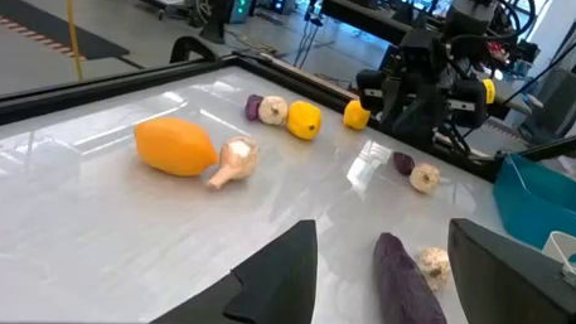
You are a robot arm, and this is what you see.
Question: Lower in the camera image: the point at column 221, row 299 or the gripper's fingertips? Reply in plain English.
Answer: In the camera image, the point at column 221, row 299 appears lower than the gripper's fingertips.

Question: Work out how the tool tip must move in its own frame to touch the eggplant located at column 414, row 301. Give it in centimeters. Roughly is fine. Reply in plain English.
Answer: The fingertips need to go 4 cm to the right, 13 cm down and 15 cm forward.

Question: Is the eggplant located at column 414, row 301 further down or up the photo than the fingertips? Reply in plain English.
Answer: In the photo, the eggplant located at column 414, row 301 appears further down.

